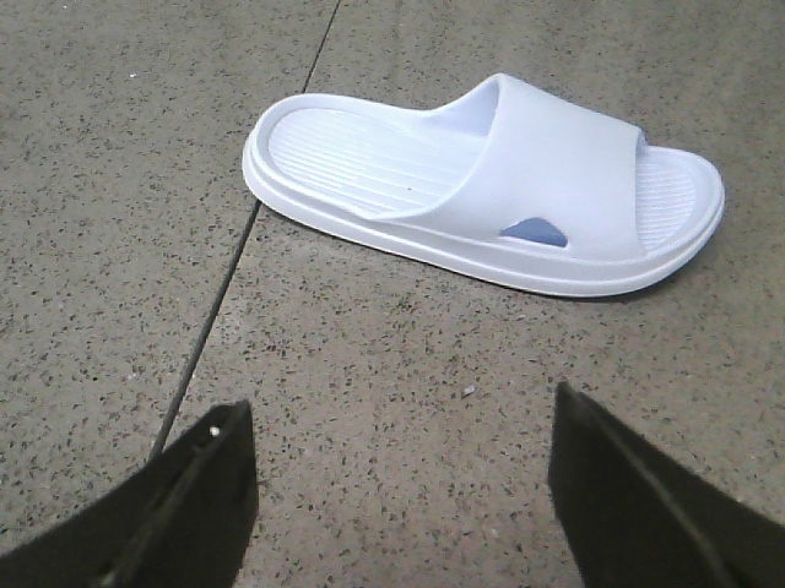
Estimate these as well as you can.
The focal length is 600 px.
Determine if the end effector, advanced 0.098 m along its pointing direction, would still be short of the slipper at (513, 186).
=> Yes.
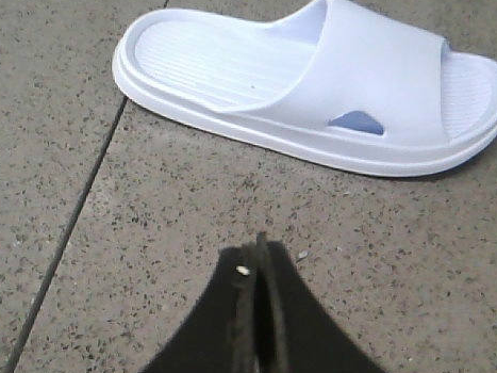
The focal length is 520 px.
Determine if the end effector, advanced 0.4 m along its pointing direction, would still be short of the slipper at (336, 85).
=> No.
